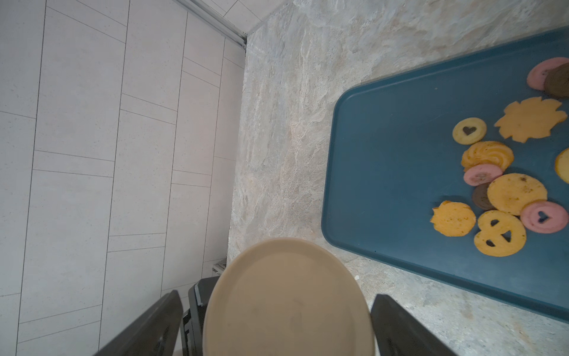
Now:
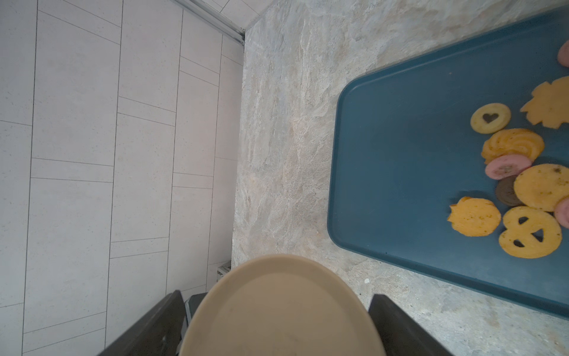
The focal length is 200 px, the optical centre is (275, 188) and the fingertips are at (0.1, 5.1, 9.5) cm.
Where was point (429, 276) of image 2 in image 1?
[413, 272]
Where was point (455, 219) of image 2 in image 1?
[436, 220]
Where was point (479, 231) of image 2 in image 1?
[456, 232]
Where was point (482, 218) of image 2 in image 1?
[460, 220]
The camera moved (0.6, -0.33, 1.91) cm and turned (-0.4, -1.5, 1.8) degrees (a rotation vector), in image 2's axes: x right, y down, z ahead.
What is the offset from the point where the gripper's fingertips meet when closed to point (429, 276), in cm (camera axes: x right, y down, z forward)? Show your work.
Match in image 1: (413, 272)
Lens distortion: small
Without the rotation = (413, 272) rotated by (0.4, 1.5, -1.8) degrees = (423, 267)
Disparity in y = 267 - 276 = -9 px, too small to triangulate
Estimated depth ≈ 25.7 cm
Right of the camera ≈ 19.9 cm
Down from the camera ≈ 10.5 cm
From the fingertips = (right, down, depth) - fingertips = (19.9, 10.5, 25.7) - (0.1, 5.1, 9.5) = (19.8, 5.4, 16.2) cm
Between the fingers? no
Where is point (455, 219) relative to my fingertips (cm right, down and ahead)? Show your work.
Match in image 1: (436, 220)
Lens distortion: small
Without the rotation = (436, 220) rotated by (0.4, 1.5, -1.8) degrees = (446, 214)
Disparity in x = 446 - 455 = -9 px, too small to triangulate
Estimated depth ≈ 23.5 cm
Right of the camera ≈ 21.3 cm
Down from the camera ≈ 3.3 cm
From the fingertips = (right, down, depth) - fingertips = (21.3, 3.3, 23.5) - (0.1, 5.1, 9.5) = (21.2, -1.8, 14.0) cm
Between the fingers? no
